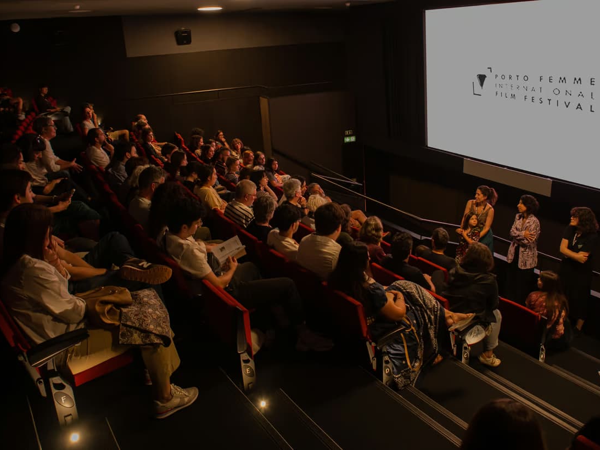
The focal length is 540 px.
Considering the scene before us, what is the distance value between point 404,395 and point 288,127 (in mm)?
7984

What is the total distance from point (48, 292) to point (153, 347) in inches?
21.8

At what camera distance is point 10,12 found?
7.58m

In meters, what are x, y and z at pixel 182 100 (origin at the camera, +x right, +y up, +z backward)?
(-2.32, 2.47, -10.86)

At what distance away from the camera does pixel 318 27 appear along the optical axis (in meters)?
12.0

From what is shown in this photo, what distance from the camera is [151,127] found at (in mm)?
10667

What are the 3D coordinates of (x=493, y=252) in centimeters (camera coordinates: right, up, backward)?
(255, -36, -708)

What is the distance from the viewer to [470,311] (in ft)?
11.5

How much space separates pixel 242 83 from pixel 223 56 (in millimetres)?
644

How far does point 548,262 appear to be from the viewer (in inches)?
268

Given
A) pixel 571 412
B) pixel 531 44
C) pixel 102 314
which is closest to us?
pixel 102 314

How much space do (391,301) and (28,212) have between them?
1903 mm

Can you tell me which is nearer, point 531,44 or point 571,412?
point 571,412

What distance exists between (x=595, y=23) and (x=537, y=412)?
14.0ft

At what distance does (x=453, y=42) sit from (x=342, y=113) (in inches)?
136

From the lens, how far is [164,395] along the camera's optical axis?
2812 millimetres

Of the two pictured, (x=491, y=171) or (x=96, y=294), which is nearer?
(x=96, y=294)

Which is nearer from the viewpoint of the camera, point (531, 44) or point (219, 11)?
point (531, 44)

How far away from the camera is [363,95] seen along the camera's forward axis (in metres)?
10.4

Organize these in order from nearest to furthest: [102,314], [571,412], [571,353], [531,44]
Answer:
[102,314] < [571,412] < [571,353] < [531,44]

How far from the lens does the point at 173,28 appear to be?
10729 millimetres

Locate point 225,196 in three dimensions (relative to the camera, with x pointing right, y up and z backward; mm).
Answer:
(-795, 311, -5895)

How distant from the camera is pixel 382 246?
15.7 ft
